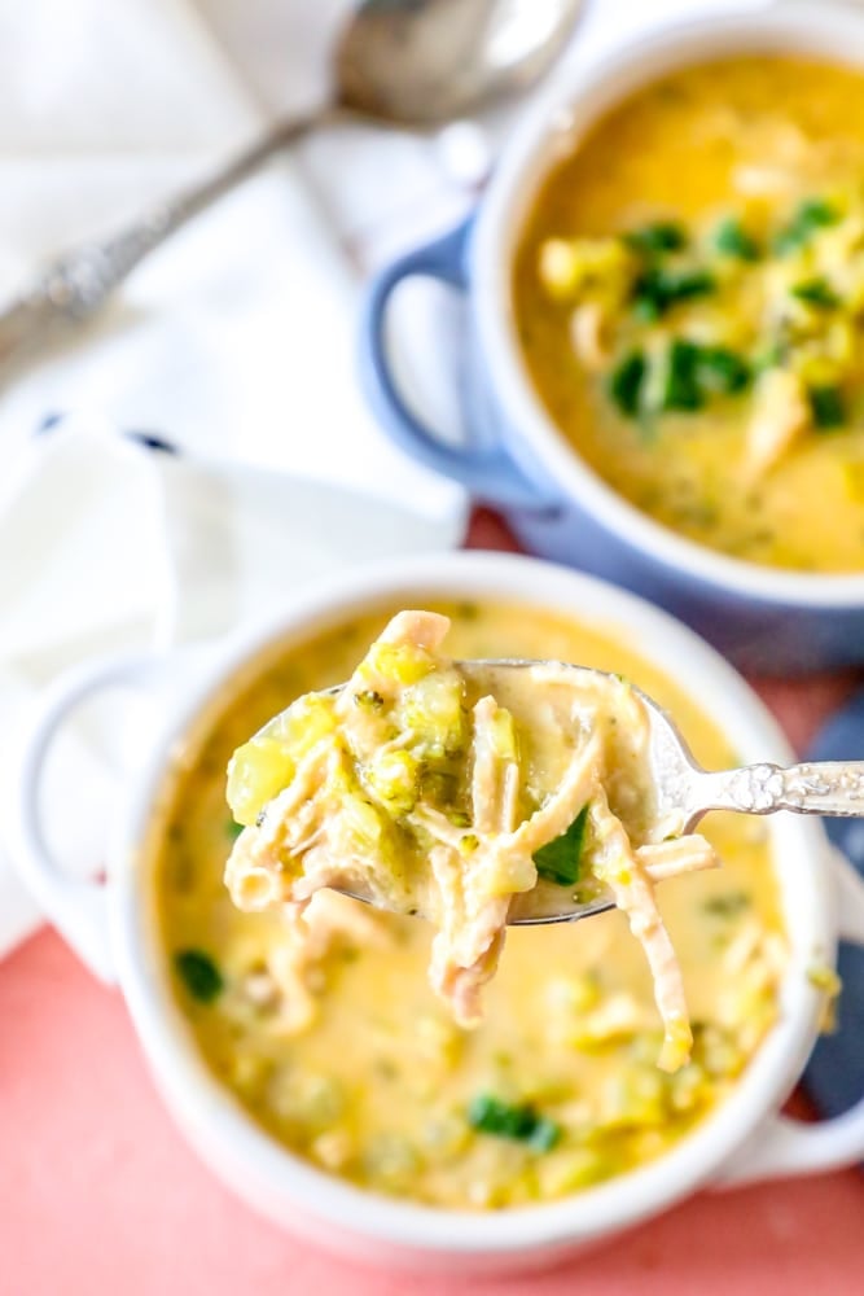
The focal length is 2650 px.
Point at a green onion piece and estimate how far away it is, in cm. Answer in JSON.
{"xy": [513, 1122], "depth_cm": 41.6}
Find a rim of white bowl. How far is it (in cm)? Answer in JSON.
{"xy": [422, 1221], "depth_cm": 40.8}
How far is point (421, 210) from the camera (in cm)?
50.8
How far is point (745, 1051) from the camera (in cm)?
42.0
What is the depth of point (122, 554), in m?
0.476
